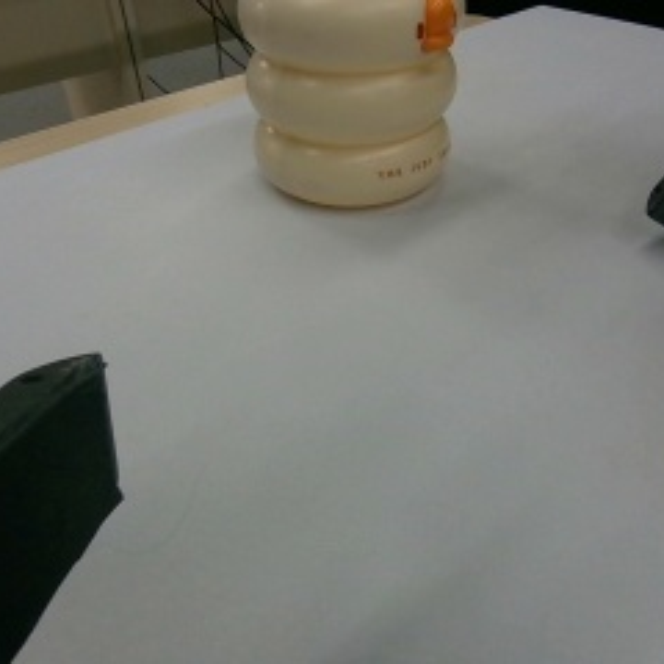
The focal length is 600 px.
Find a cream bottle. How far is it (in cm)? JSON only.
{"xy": [349, 70], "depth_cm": 25.6}
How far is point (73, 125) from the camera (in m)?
0.437
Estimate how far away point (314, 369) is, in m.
0.221
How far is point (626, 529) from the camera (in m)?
0.170
